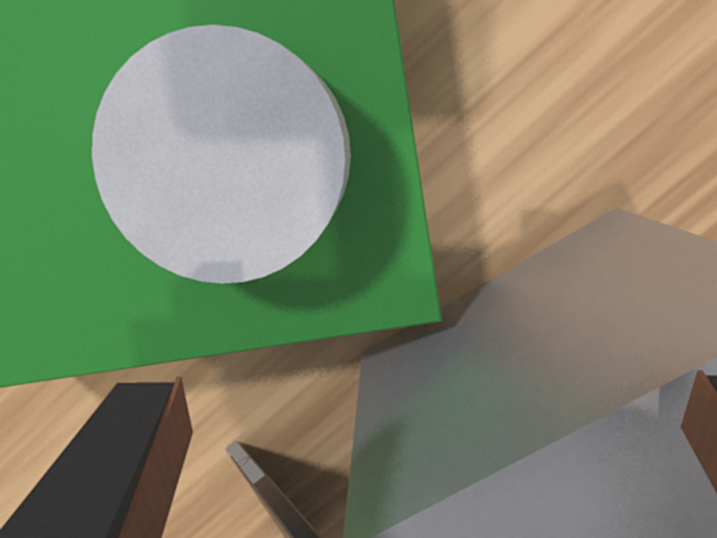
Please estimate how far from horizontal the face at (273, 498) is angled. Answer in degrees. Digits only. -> 90
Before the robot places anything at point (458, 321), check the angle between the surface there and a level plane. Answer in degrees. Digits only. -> 90
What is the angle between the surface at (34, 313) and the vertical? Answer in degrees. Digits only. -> 90
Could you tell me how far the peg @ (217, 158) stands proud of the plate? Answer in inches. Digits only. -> 0.8
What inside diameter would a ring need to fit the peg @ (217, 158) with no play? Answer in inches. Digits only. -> 2.0
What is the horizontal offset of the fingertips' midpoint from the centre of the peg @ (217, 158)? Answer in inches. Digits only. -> 1.9
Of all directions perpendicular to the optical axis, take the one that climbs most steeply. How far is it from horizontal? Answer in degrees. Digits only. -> 12
